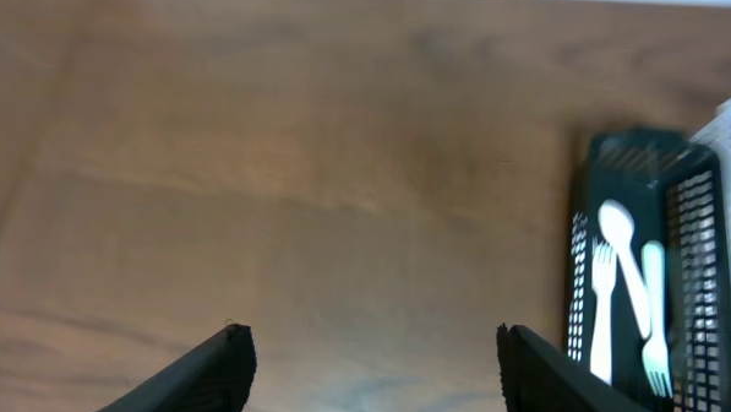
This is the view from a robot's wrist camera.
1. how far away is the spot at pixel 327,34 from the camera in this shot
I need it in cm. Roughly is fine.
About 57 centimeters from the camera.
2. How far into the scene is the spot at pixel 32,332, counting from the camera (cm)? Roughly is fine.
49 centimeters or so.
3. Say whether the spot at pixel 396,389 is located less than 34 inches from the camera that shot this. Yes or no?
yes
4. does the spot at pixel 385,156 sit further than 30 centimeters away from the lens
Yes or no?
yes
